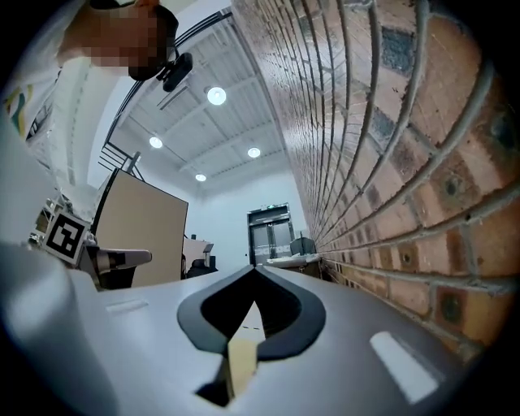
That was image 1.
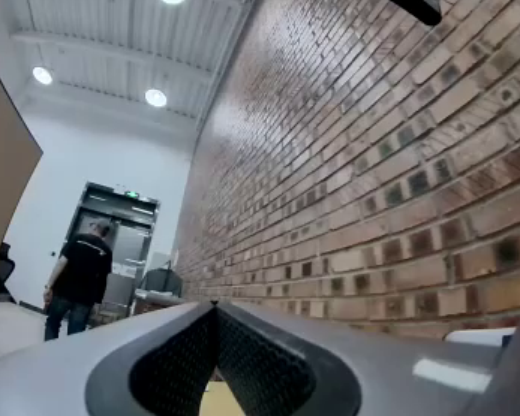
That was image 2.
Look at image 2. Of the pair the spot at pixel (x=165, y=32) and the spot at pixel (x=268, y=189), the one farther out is the spot at pixel (x=165, y=32).
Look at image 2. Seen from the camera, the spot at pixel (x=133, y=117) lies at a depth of 4.89 m.
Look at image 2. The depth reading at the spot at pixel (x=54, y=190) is 3.57 m.
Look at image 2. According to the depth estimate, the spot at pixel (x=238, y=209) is 1.41 m from the camera.
